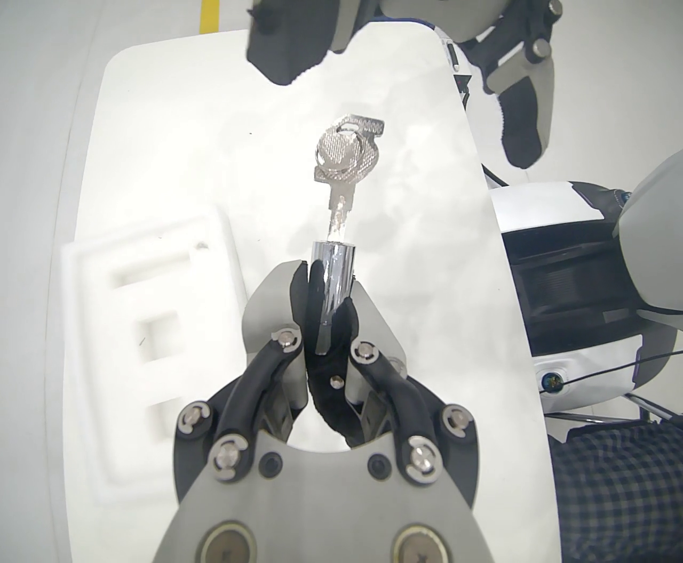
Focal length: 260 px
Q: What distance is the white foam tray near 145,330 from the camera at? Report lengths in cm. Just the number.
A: 29.0
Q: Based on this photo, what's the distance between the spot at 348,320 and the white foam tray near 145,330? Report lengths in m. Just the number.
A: 0.291
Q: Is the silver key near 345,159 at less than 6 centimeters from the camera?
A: No
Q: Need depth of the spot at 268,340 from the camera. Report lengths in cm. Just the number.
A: 8.7
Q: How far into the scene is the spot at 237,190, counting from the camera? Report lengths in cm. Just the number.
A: 36.3
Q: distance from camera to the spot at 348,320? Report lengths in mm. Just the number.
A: 103
